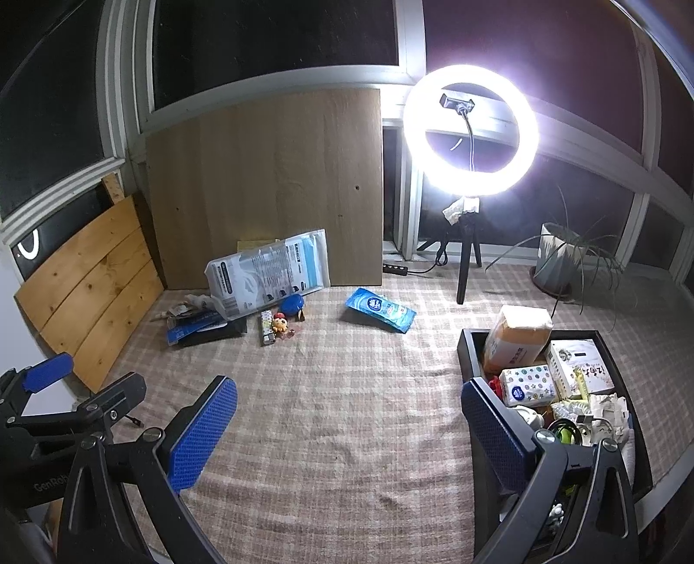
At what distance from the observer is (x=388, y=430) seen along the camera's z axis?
325 mm

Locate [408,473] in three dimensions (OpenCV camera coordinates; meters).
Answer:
(0.074, 0.213, 0.274)

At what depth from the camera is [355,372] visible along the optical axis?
0.403 m

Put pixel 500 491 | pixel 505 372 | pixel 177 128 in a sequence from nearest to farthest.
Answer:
pixel 500 491, pixel 505 372, pixel 177 128

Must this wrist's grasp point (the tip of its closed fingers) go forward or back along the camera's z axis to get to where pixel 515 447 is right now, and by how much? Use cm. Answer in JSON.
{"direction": "back", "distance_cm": 6.9}

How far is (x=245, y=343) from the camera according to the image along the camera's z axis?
456mm

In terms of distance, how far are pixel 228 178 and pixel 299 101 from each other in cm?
21.1

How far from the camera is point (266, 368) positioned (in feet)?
1.356

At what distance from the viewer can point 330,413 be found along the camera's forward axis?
0.349 metres

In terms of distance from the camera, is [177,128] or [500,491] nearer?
[500,491]

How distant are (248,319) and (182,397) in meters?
0.205

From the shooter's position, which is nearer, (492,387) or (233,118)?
(492,387)

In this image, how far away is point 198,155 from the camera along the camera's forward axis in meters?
0.446

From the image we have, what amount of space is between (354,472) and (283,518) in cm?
10.8

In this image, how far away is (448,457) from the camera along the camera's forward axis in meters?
0.283

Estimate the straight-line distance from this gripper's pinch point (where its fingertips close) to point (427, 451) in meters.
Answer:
0.250

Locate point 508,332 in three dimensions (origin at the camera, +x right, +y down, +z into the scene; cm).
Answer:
(21.6, 4.4, 31.3)

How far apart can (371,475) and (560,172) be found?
2.675ft

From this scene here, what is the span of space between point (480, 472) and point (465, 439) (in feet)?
0.192

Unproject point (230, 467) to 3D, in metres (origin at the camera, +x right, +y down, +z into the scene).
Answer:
(-0.157, 0.222, 0.280)

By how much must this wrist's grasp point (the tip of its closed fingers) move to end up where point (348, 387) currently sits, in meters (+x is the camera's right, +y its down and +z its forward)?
(0.000, 0.093, 0.254)

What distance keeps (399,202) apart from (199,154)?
1.522 feet

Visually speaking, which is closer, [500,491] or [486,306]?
[500,491]

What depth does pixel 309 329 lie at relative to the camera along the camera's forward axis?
0.481 meters

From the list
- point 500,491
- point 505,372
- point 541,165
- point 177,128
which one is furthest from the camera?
point 541,165

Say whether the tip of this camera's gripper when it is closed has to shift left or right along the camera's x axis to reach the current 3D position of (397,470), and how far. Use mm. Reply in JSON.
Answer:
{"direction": "right", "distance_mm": 59}

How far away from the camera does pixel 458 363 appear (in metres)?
0.402
